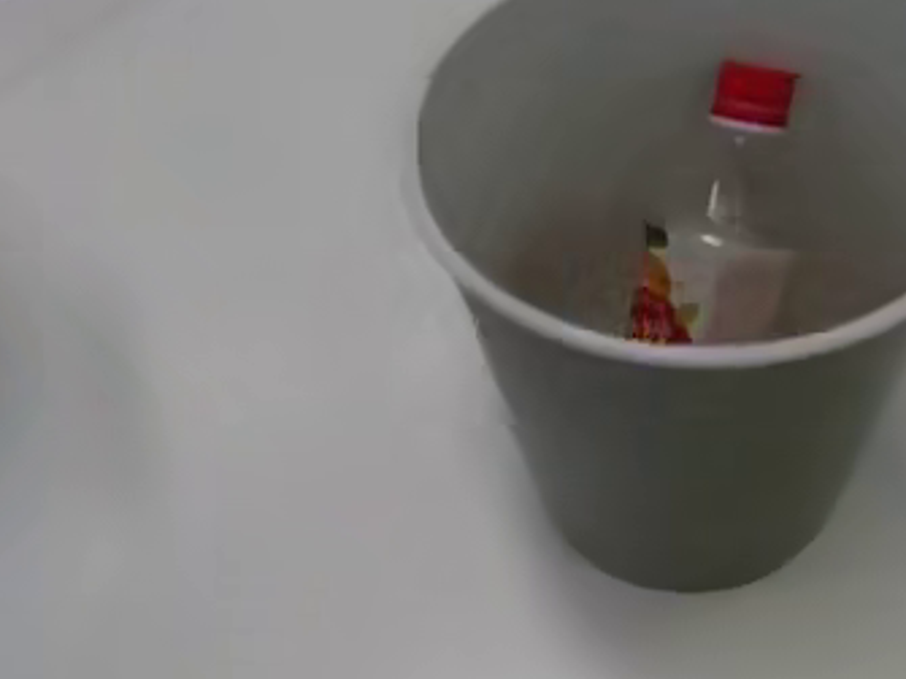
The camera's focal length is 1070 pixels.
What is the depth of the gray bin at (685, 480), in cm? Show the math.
Physical size: about 19.2 cm
Edge pixels: (428, 83), (905, 367)
Size in the image = sqrt((905 - 428)^2 + (367 - 83)^2) = 555 px
Distance = focal length * physical size / size in the image = 1070 * 19.2 / 555 = 37.0 cm
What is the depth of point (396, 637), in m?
0.515
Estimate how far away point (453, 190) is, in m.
0.400
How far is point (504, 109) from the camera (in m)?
0.423
